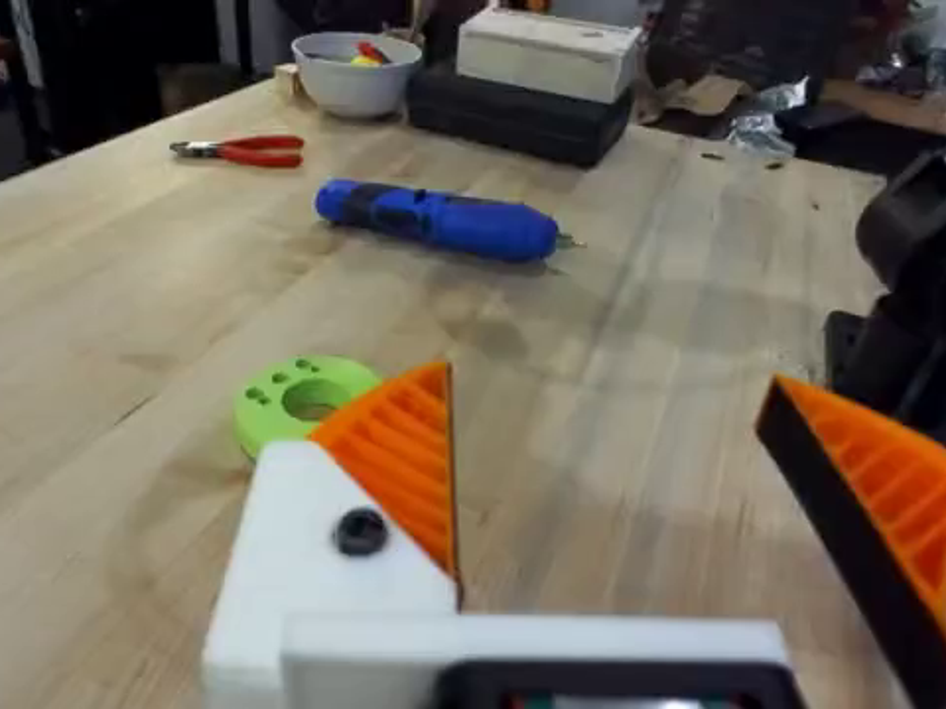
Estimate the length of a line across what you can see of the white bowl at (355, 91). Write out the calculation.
Actual size ≈ 12.2 cm
Opposite edges: (300, 74), (410, 74)
Size in the image = 410 - 300 = 110 px
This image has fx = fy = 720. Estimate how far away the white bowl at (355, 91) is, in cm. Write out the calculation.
Depth = focal length · actual size / size in the image = 720 · 12.2 / 110 = 79.9 cm
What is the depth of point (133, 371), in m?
0.44
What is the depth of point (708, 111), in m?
1.29
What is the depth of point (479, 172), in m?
0.75
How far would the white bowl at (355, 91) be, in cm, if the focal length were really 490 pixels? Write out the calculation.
Depth = focal length · actual size / size in the image = 490 · 12.2 / 110 = 54.3 cm
